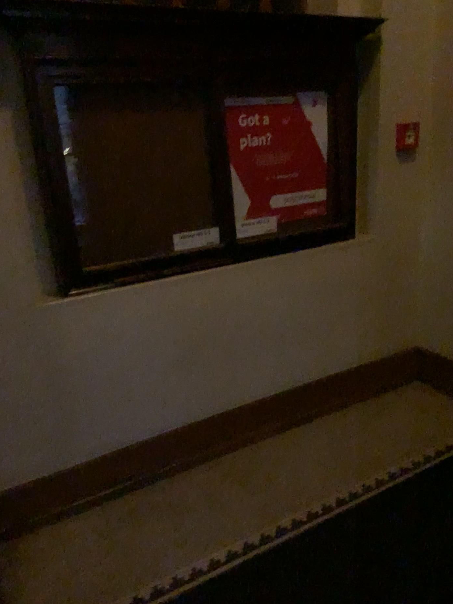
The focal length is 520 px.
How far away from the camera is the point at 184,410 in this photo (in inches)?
100

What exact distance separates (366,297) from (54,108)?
193 cm

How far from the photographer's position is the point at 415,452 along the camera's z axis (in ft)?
8.52

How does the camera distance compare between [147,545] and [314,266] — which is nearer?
[147,545]

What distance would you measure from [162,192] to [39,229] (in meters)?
0.56

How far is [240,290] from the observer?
8.37ft

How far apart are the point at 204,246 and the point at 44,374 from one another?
90cm

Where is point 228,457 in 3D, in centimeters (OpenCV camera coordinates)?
(1, 79, 266)

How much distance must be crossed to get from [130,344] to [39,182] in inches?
30.7

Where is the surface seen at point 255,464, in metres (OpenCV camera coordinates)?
(0.14, 0.81, 2.59)

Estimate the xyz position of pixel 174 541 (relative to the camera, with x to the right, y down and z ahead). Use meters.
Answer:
(-0.21, 0.97, 2.12)

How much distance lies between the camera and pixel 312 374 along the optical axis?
292 cm

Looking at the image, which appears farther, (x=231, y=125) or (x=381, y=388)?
(x=381, y=388)

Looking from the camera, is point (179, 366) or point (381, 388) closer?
point (179, 366)

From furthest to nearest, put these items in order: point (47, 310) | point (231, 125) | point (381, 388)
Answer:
point (381, 388) → point (231, 125) → point (47, 310)

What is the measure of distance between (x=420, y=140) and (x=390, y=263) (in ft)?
2.31

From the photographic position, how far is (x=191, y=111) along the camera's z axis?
233 centimetres

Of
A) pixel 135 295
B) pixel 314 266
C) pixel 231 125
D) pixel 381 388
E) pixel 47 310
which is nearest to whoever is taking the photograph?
pixel 47 310

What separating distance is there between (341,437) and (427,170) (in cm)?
159

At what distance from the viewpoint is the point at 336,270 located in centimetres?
285

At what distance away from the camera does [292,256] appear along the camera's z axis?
8.75 ft

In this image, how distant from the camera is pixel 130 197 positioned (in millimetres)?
2283

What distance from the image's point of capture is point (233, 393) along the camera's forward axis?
105 inches
